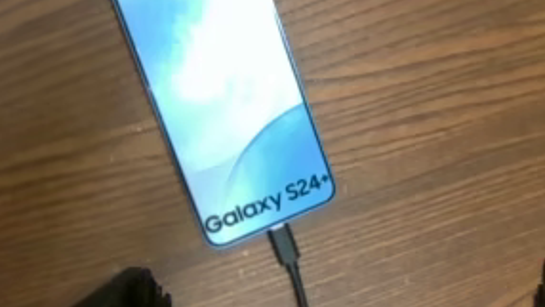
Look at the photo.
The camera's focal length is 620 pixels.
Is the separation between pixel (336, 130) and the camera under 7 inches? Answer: no
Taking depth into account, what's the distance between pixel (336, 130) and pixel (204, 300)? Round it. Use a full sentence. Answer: Measured in 3D, the distance from pixel (336, 130) to pixel (204, 300) is 5 inches.
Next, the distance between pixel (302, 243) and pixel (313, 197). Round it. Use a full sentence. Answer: The distance separating pixel (302, 243) and pixel (313, 197) is roughly 1 inch.
